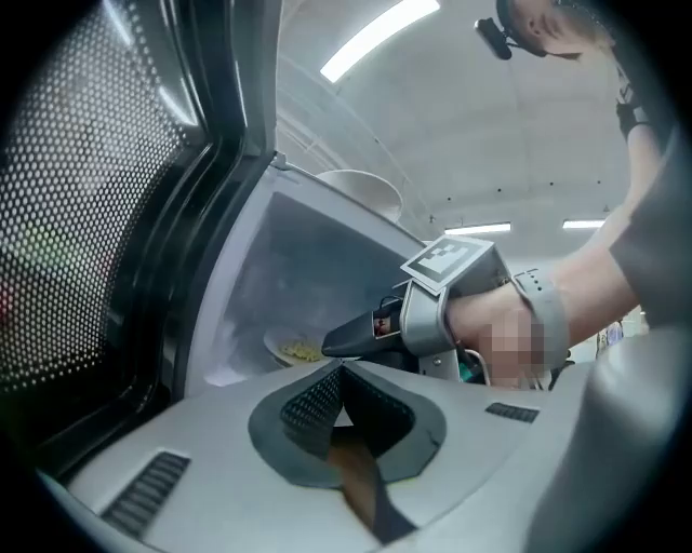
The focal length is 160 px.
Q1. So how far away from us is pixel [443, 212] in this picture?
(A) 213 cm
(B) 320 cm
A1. B

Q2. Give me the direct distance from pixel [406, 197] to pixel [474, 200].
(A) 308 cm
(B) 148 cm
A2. B

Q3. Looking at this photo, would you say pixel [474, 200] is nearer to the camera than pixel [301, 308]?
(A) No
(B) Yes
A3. A

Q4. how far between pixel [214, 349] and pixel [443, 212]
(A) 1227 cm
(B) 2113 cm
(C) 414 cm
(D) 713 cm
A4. C

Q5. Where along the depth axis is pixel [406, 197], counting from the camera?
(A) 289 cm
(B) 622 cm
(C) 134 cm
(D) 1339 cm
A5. A

